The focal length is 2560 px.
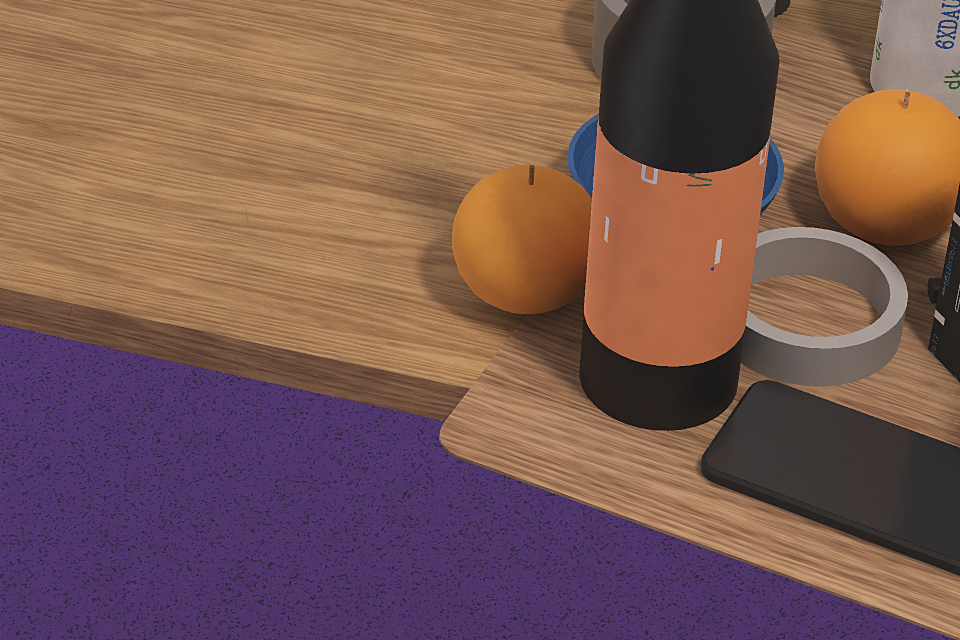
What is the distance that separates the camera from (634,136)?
1099mm

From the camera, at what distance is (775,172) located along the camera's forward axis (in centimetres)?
130.4

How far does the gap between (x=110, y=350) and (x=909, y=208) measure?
1.401m

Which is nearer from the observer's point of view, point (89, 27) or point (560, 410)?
point (560, 410)

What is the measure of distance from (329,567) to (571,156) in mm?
1078

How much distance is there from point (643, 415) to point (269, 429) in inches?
51.06

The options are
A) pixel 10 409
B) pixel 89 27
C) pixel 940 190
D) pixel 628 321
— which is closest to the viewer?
pixel 628 321

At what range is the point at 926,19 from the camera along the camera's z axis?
1.351 metres

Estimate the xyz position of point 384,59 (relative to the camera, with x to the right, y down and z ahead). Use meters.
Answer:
(-0.053, -0.145, 1.426)

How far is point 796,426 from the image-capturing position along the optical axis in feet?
3.904

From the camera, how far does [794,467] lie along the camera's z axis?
1.169m

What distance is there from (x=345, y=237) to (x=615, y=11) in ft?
0.667

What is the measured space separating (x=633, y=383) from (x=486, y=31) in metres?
0.337

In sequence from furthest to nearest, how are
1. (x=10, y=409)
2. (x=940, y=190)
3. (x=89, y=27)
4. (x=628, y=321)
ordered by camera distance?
(x=10, y=409)
(x=89, y=27)
(x=940, y=190)
(x=628, y=321)

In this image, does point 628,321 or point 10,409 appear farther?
point 10,409

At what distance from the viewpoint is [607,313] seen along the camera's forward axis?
3.835 ft

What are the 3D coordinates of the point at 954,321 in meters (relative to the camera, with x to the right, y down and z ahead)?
(0.226, 0.001, 1.218)

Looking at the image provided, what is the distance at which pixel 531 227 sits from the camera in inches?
47.74

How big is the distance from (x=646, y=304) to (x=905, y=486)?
0.474 ft

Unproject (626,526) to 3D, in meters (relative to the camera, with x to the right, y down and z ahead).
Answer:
(0.136, 0.191, 2.372)

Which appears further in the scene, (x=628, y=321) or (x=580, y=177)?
(x=580, y=177)

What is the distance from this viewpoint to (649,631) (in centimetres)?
227.2

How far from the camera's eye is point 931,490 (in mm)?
1160
